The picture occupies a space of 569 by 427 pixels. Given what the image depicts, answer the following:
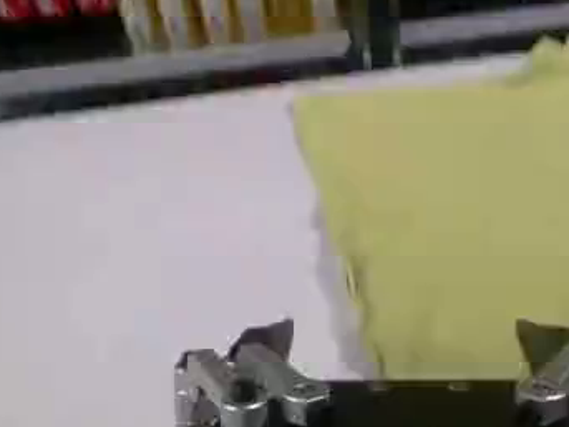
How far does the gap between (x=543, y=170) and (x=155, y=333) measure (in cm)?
29.3

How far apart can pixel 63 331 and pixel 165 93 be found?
1117 millimetres

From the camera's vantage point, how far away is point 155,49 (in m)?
1.12

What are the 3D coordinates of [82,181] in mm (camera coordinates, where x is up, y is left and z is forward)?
(27, 165, 486)

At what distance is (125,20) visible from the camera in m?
1.10

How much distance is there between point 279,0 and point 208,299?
914 mm

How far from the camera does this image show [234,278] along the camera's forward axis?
1.107ft

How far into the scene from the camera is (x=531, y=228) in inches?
13.02

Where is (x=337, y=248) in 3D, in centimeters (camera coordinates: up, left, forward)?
(-2.2, -3.4, 34.3)

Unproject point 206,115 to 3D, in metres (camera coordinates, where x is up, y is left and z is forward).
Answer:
(0.103, 0.079, 0.594)

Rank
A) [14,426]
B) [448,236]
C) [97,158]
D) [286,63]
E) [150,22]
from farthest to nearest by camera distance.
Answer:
[286,63] > [150,22] > [97,158] > [448,236] > [14,426]

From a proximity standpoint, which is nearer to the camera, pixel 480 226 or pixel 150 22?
pixel 480 226

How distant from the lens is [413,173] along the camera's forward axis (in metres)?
0.41

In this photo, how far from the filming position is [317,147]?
0.47 m

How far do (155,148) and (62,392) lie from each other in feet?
0.96

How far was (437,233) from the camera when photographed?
0.34 meters

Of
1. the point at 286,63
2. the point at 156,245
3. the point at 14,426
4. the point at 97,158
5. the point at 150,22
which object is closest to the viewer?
the point at 14,426

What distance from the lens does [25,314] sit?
1.108ft

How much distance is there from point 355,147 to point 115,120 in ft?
0.93

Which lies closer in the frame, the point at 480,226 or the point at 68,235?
the point at 480,226

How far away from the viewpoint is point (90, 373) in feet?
0.95

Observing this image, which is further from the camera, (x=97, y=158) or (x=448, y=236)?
(x=97, y=158)

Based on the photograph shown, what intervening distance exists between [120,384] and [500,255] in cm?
21.5
